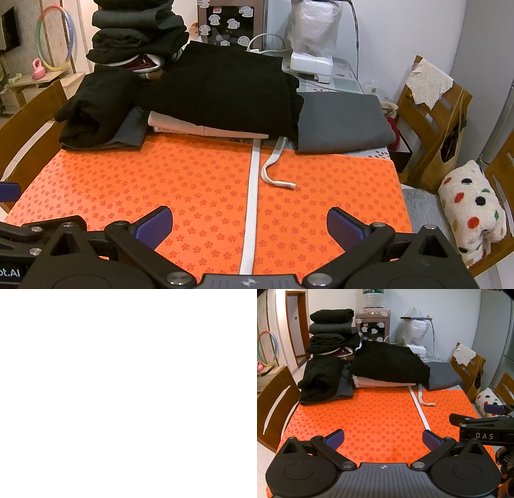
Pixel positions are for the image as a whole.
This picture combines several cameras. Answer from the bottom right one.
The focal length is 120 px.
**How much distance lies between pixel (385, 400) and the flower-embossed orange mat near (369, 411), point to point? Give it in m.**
0.081 metres

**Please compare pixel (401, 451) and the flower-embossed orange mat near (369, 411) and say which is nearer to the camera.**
pixel (401, 451)

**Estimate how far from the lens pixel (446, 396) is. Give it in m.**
0.507 metres

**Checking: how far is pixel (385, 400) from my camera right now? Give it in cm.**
47.5 centimetres

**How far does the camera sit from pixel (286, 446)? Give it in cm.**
6.7 centimetres

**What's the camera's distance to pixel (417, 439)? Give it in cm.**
35.0 centimetres

